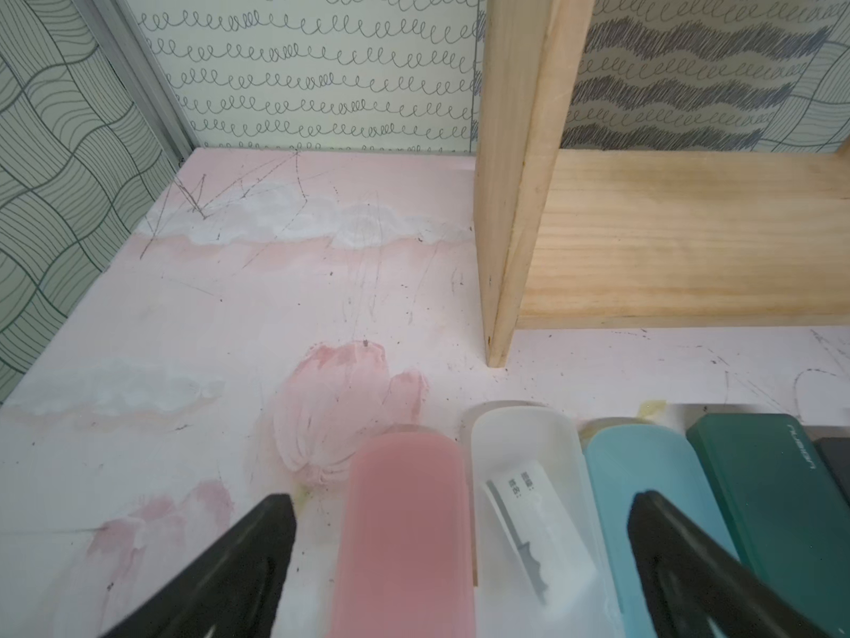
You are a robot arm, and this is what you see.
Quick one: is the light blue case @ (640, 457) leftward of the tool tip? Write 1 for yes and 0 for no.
0
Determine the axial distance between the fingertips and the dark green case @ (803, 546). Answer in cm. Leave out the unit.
6.3
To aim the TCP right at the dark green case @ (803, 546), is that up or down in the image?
down
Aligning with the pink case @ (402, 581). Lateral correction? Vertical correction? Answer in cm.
left by 3.2; down by 12.2
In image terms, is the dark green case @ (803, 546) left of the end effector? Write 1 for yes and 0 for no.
0
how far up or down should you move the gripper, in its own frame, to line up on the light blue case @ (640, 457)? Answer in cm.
down by 10.2
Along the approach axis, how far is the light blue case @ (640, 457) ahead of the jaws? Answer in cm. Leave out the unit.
10.9
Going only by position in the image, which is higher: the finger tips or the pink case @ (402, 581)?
the finger tips
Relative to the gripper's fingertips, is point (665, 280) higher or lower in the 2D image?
higher
